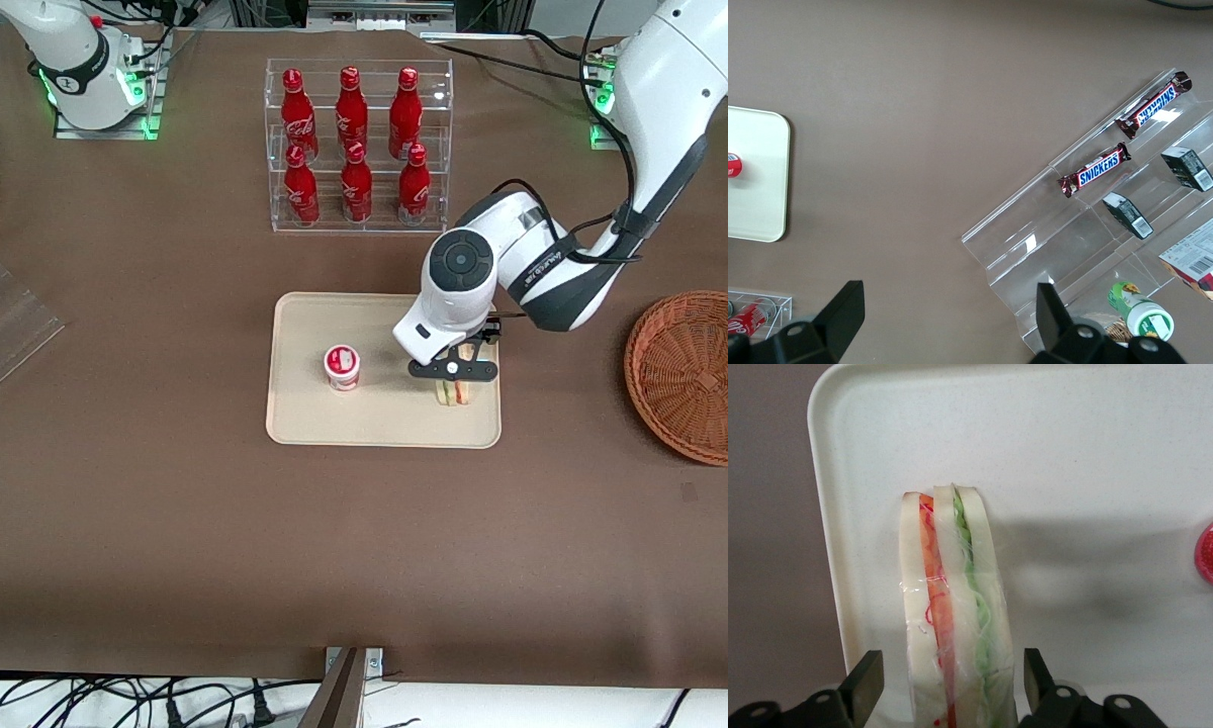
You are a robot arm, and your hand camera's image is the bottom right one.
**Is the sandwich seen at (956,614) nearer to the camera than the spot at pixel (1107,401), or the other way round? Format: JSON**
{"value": "sandwich seen at (956,614)"}

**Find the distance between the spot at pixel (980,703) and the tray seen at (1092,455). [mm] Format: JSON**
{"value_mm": 147}

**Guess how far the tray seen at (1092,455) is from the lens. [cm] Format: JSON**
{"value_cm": 17.3}

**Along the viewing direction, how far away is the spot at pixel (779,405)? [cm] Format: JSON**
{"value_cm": 18.3}

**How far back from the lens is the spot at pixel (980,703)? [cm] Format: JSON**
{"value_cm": 12.1}

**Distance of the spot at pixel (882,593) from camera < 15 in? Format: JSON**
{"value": true}

